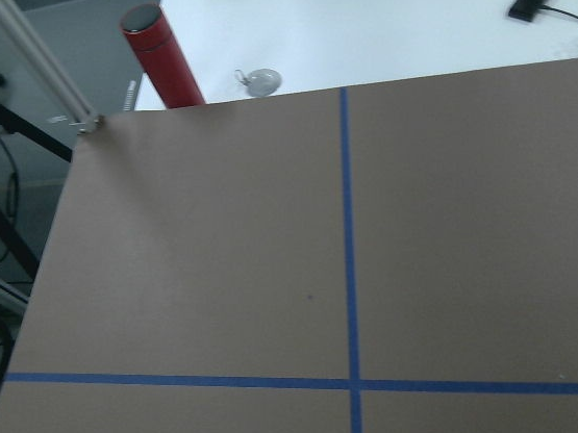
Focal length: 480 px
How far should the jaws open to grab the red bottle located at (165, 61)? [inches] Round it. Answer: Close to 2 inches.
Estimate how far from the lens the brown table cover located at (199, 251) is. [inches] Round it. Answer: Somewhere near 23 inches.
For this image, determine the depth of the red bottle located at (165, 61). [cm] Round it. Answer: Estimated at 66 centimetres.
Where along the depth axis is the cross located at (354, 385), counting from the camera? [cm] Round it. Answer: Somewhere near 46 centimetres.
